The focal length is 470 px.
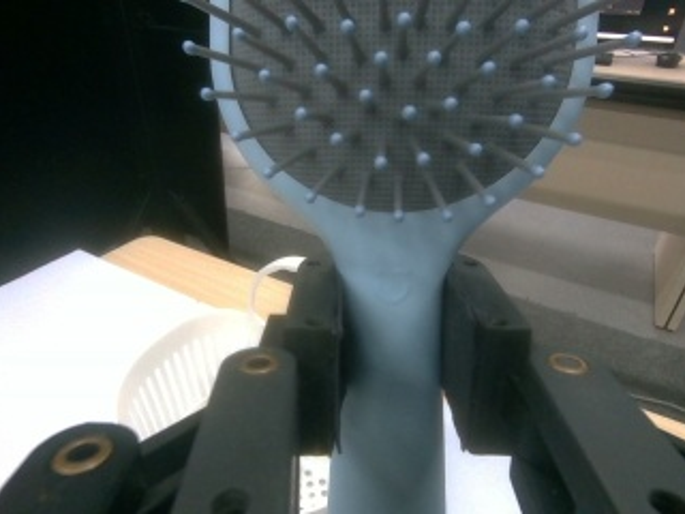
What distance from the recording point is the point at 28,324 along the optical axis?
457 mm

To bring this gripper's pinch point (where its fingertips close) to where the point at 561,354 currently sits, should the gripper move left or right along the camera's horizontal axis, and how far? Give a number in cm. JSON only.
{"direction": "right", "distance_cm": 2.5}

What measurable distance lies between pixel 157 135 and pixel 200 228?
34.4 cm

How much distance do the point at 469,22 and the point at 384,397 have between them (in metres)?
0.069

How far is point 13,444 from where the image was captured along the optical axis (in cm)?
34.2

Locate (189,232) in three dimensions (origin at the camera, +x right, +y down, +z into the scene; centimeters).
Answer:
(-56.2, -9.1, 171.3)

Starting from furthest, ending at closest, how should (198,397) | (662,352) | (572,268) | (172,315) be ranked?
(572,268), (662,352), (172,315), (198,397)

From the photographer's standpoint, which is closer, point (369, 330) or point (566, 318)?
point (369, 330)

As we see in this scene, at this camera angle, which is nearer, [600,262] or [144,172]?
[144,172]

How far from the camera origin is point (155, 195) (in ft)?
5.203

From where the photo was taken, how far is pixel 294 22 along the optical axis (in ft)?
0.241

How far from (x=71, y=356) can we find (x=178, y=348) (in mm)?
183

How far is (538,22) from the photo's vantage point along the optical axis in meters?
0.075

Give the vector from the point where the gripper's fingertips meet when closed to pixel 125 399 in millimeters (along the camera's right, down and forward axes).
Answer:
(-131, 73, 146)

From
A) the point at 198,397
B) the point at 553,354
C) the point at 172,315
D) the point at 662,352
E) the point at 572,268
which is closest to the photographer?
the point at 553,354

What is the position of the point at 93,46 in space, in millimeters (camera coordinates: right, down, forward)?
(-660, -559, 1227)

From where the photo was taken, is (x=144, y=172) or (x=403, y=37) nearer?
(x=403, y=37)

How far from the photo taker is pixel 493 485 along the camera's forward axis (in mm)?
320

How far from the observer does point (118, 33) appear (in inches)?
50.60

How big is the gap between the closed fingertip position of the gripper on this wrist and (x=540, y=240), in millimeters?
2140

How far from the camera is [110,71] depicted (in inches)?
50.94

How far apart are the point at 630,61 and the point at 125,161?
1.558 metres

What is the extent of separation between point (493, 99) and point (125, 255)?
1.988 ft

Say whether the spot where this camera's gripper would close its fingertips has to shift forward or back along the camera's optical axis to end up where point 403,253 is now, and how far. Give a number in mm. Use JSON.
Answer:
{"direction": "back", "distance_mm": 25}

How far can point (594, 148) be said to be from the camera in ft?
4.701

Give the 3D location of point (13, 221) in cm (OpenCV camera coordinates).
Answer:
(-83.0, -8.9, 117.3)

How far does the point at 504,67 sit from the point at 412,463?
7.6 centimetres
